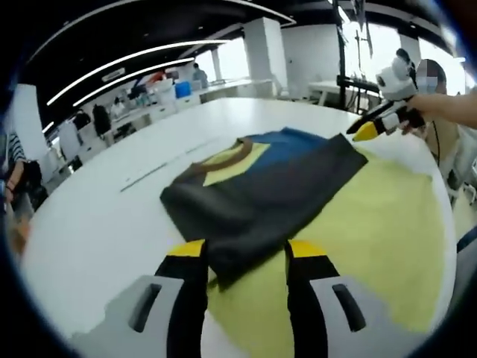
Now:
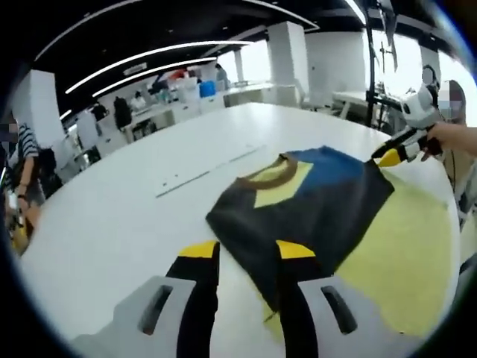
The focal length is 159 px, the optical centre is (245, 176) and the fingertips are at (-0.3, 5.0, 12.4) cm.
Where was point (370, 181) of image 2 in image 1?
[336, 155]
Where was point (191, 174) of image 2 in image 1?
[151, 167]
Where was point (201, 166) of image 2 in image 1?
[162, 159]
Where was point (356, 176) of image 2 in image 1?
[317, 151]
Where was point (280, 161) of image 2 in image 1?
[237, 145]
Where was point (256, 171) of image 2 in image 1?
[211, 156]
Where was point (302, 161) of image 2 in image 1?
[259, 142]
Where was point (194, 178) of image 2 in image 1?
[153, 171]
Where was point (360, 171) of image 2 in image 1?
[321, 147]
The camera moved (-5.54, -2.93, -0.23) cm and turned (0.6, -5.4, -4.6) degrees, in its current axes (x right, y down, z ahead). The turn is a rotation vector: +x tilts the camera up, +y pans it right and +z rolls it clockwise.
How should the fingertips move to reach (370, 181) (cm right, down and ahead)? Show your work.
In image 1: (336, 155)
Lens distortion: too large to triangulate
Estimated depth ≈ 22.5 cm
Right of the camera ≈ 23.0 cm
Down from the camera ≈ 0.9 cm
Offset = (right, down, depth) − fingertips = (23.0, 0.9, 22.5) − (-0.3, 5.0, 12.4) = (23.3, -4.1, 10.1) cm
Between the fingers? no
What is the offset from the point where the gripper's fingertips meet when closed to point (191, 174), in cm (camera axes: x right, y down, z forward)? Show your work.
In image 1: (151, 167)
Lens distortion: too large to triangulate
Estimated depth ≈ 33.2 cm
Right of the camera ≈ -11.8 cm
Down from the camera ≈ -0.5 cm
Offset = (right, down, depth) − fingertips = (-11.8, -0.5, 33.2) − (-0.3, 5.0, 12.4) = (-11.5, -5.5, 20.8) cm
Between the fingers? no
